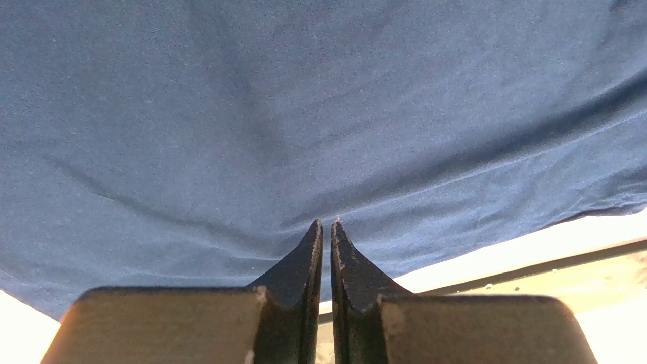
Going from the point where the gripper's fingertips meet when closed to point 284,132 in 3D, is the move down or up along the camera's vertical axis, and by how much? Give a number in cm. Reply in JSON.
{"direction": "up", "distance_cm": 4.7}

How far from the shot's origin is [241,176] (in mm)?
189

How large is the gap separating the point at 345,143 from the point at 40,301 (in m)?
0.24

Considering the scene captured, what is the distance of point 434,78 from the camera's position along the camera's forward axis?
16.9 cm

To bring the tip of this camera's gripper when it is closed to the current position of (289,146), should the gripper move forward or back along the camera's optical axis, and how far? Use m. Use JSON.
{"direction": "forward", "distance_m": 0.032}

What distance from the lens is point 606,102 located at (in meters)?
0.20

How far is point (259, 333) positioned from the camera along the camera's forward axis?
3.3 cm

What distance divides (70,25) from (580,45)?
238 mm

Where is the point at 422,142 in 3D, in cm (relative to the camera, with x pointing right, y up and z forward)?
(5.6, 2.6, 19.5)

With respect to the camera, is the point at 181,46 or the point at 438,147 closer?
the point at 181,46

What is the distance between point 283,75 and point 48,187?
0.454 feet

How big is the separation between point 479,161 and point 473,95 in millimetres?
51

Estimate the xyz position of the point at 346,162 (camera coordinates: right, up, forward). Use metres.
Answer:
(0.011, 0.014, 0.195)

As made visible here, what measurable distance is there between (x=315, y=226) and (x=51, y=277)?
0.20m

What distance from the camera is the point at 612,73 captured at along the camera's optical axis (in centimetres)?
18.6

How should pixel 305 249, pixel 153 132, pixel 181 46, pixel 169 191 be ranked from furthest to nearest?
pixel 169 191
pixel 153 132
pixel 181 46
pixel 305 249

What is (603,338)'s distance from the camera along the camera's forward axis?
19.08 inches

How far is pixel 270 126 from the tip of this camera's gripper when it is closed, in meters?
0.06

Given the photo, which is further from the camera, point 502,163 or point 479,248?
point 479,248

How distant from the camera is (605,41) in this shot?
17.2 cm

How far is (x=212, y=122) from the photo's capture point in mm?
164

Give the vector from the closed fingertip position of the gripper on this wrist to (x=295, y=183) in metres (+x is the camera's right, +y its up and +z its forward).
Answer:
(-0.019, 0.020, 0.050)

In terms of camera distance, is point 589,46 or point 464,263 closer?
point 589,46

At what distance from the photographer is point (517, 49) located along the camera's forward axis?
0.546 feet

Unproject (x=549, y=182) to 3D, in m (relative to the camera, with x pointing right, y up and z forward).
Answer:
(0.163, 0.002, 0.240)

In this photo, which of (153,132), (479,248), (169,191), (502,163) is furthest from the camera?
(479,248)

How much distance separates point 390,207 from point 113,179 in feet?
0.55
